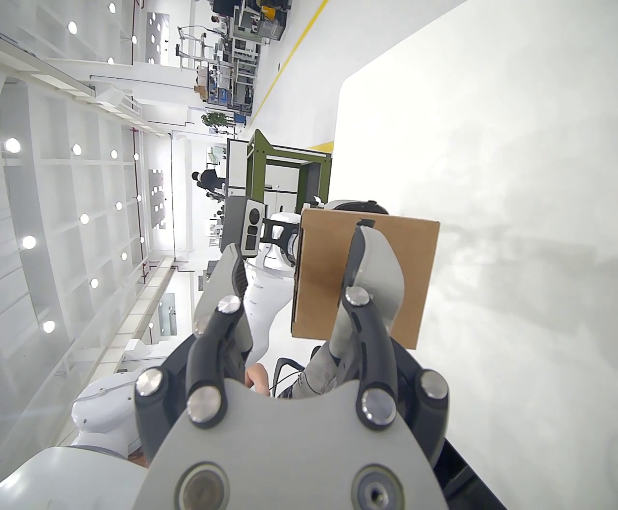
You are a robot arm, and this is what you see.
<question>distance from camera to the carton wall @ (317, 276)?
Options: 0.9 feet | 0.5 feet | 1.7 feet</question>
<answer>0.5 feet</answer>
<question>distance from camera to the point at (138, 81)?
Options: 13.0 feet | 8.7 feet</question>
<answer>13.0 feet</answer>
<question>distance from camera to the point at (183, 254)?
Options: 20.0 feet | 138.0 feet | 38.1 feet | 72.5 feet</question>
<answer>20.0 feet</answer>
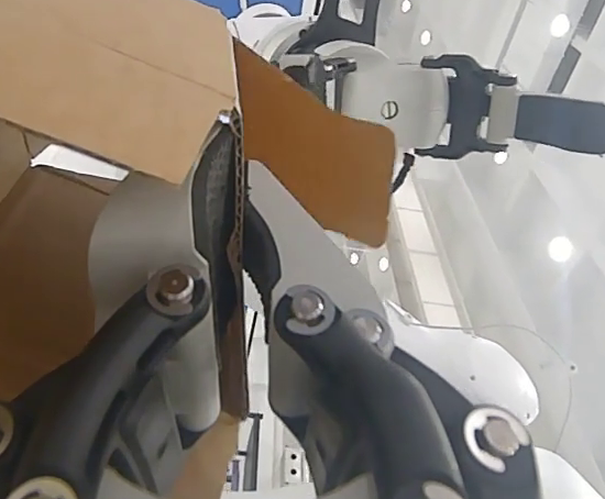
<question>distance from camera to the point at (373, 317)?
Options: 0.3 feet | 0.5 feet</question>
<answer>0.3 feet</answer>
<question>distance from camera to the point at (484, 135)?
Options: 0.8 feet | 0.5 feet</question>
<answer>0.8 feet</answer>
<question>distance from camera to the point at (560, 317)?
Options: 35.3 feet | 18.3 feet | 4.9 feet | 9.5 feet</question>
<answer>18.3 feet</answer>
